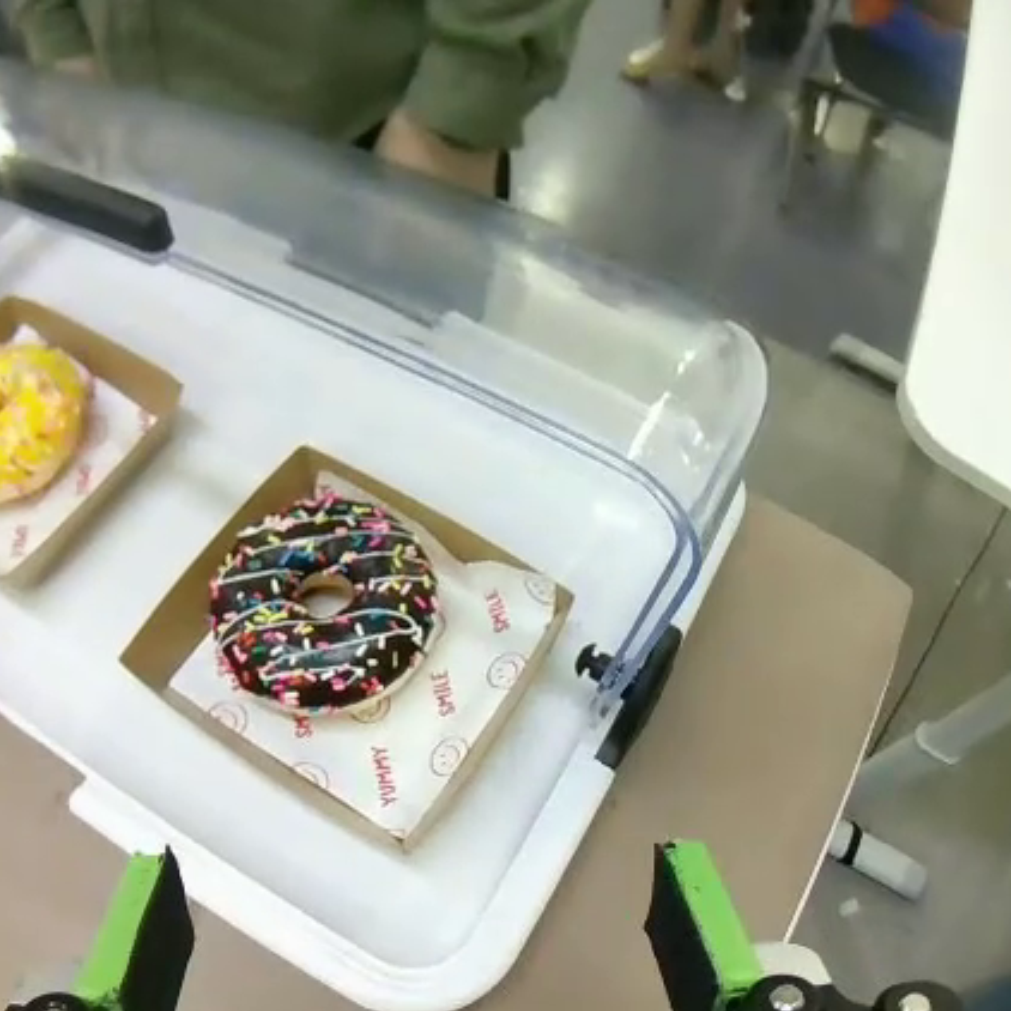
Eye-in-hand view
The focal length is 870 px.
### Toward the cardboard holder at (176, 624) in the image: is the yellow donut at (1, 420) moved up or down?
down

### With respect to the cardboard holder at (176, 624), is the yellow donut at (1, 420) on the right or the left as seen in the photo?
left

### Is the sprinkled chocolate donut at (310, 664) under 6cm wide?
no

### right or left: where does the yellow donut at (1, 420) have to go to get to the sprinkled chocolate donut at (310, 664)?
right

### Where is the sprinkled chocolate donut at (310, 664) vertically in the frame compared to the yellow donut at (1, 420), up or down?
down

